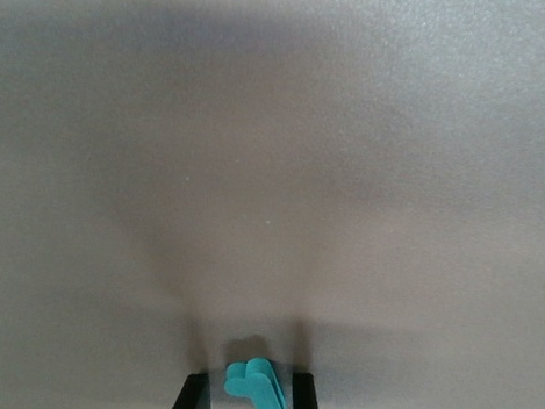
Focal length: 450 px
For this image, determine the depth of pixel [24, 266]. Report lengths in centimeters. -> 14.0 centimeters.
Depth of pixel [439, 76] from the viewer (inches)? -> 4.7 inches.
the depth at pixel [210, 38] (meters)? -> 0.116 meters.
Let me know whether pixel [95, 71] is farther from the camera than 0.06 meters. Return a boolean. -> True
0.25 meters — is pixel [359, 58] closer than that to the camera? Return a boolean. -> True
